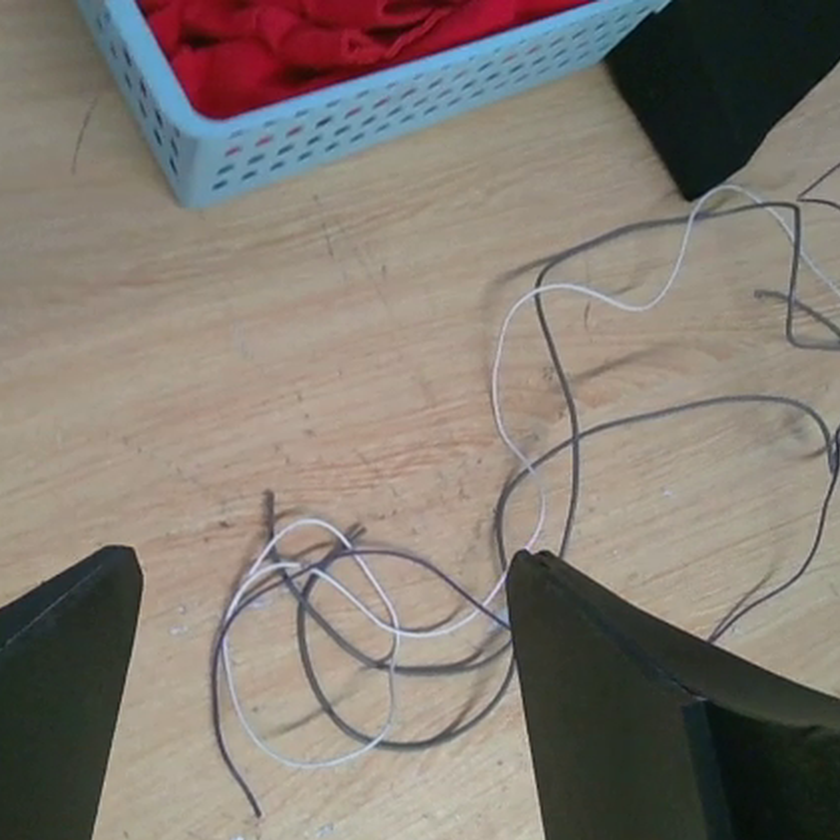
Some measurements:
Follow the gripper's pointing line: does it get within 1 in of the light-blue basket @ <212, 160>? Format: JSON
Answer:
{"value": false}
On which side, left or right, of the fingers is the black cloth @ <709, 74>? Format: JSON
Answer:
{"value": "right"}
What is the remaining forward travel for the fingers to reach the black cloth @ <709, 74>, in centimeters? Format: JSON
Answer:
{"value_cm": 37.7}
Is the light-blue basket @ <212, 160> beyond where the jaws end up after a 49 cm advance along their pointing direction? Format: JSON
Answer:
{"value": false}
